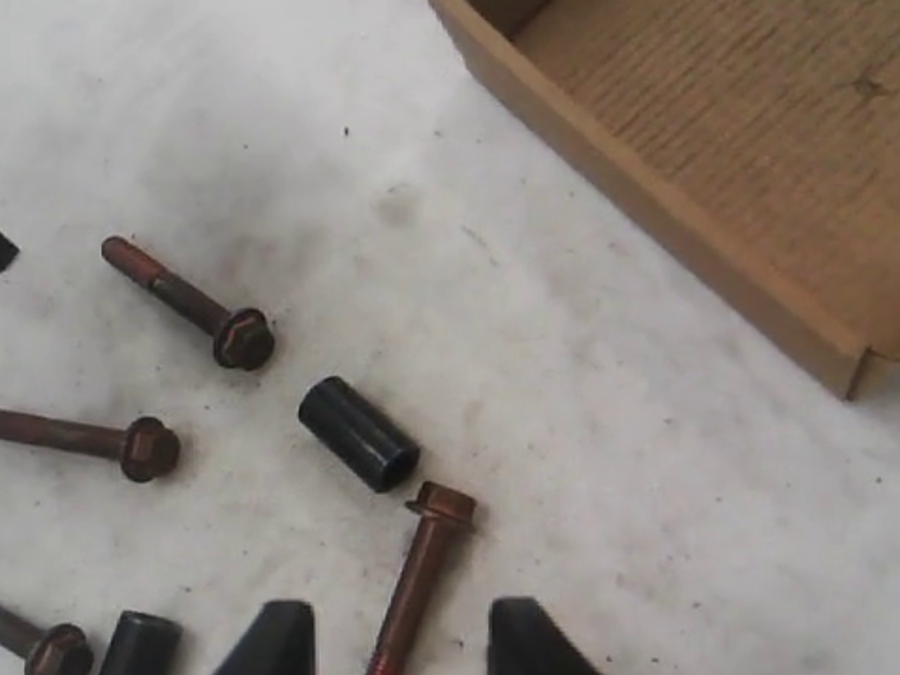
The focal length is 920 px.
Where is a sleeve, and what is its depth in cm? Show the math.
Pixel: (359, 433)
Edge pixels: (311, 387), (406, 478)
Apparent size = sqrt((406 - 311)^2 + (478 - 387)^2) = 132 px
Actual size ≈ 3.7 cm
Depth = focal length * actual size / apparent size = 920 * 3.7 / 132 = 25.8 cm
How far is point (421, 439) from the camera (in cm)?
26.1
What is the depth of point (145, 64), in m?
0.327
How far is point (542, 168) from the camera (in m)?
0.271
